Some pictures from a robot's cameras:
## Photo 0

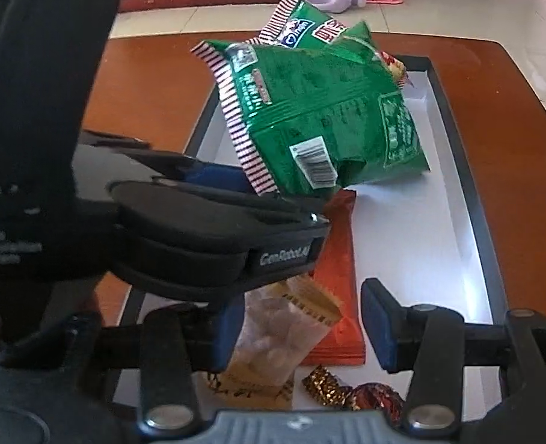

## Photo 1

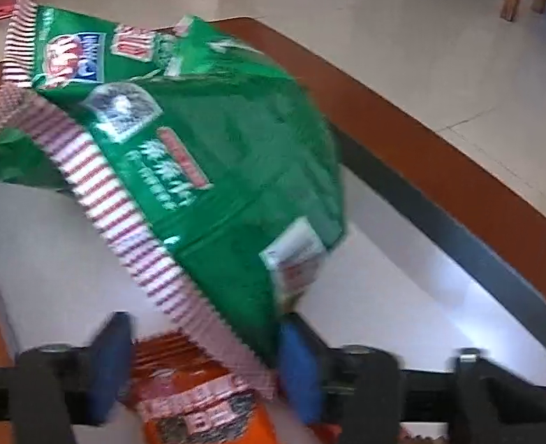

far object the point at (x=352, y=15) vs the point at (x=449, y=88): The point at (x=352, y=15)
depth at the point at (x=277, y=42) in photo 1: 16.0 inches
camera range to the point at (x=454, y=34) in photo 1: 76.0 inches
